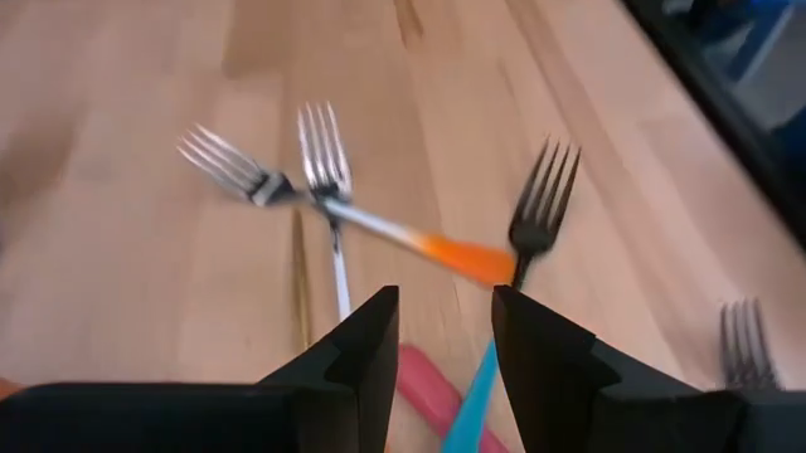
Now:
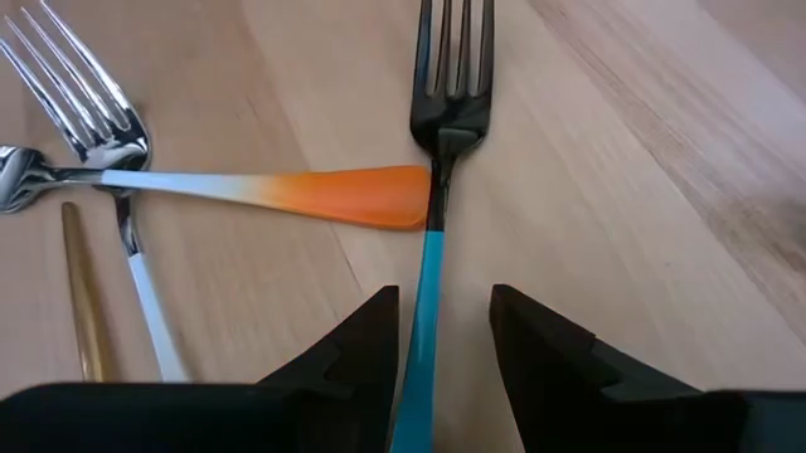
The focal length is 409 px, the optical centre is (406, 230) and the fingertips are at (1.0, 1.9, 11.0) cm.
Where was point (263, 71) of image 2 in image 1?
[428, 167]
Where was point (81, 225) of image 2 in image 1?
[301, 226]
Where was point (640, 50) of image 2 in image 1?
[655, 238]
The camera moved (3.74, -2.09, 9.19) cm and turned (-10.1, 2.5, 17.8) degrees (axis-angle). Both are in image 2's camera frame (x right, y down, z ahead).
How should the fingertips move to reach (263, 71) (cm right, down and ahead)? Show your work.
Match in image 1: (428, 167)
Lens distortion: small
Corrected for the turn = (428, 167) rotated by (10.1, -2.5, -17.8) degrees = (378, 90)
Shift in x = 378 - 263 = 115 px
Pixels from centre = 378 - 406 = -28 px
Depth = (focal length * move right - pixels from centre * move ahead) / shift = (409 * 3.74 - (-28) * 9.19) / 115 = (1529.66 - (-257.32)) / 115 = 1786.98 / 115 = 15.5 cm
Right of the camera = (x - centre x) * depth / focal length = (263 - 406) * 15.5 / 409 = -5.4 cm
Down from the camera = (y - centre y) * depth / focal length = (71 - 230) * 15.5 / 409 = -6.0 cm
Offset = (right, down, depth) - fingertips = (-5.4, -6.0, 15.5) - (1.0, 1.9, 11.0) = (-6.4, -7.9, 4.5) cm
Would closing now pinch that exact spot? no
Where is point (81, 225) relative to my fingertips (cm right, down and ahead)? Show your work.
Match in image 1: (301, 226)
Lens distortion: small
Corrected for the turn = (301, 226) rotated by (10.1, -2.5, -17.8) degrees = (273, 190)
Shift in x = 273 - 81 = 192 px
Pixels from centre = 273 - 406 = -133 px
Depth = (focal length * move right - pixels from centre * move ahead) / shift = (409 * 3.74 - (-133) * 9.19) / 192 = (1529.66 - (-1222.27)) / 192 = 2751.93 / 192 = 14.3 cm
Right of the camera = (x - centre x) * depth / focal length = (81 - 406) * 14.3 / 409 = -11.4 cm
Down from the camera = (y - centre y) * depth / focal length = (225 - 230) * 14.3 / 409 = -0.2 cm
Offset = (right, down, depth) - fingertips = (-11.4, -0.2, 14.3) - (1.0, 1.9, 11.0) = (-12.4, -2.1, 3.3) cm
Would closing now pinch that exact spot? no
